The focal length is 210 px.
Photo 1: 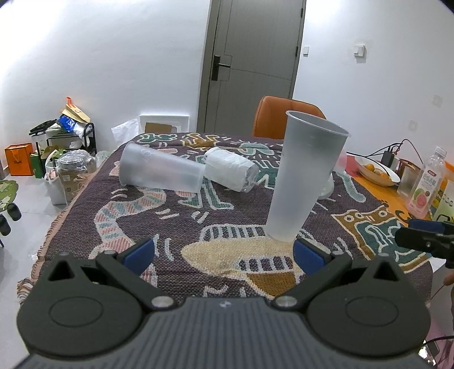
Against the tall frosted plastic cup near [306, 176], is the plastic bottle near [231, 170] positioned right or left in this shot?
left
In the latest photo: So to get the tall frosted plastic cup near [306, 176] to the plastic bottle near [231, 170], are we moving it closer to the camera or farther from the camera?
farther
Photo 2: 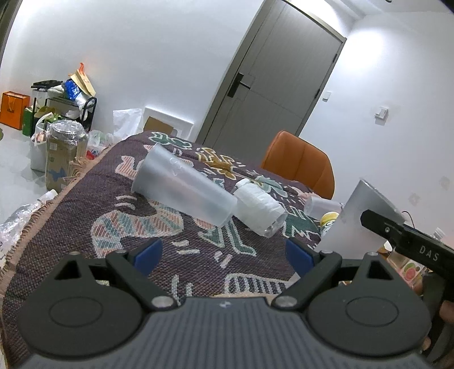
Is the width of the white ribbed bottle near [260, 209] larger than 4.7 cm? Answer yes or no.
yes
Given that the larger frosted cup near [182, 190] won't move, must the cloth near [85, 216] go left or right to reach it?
right
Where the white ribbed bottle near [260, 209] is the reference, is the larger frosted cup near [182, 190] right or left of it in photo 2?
left
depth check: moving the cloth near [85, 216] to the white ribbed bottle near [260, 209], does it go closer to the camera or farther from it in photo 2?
farther
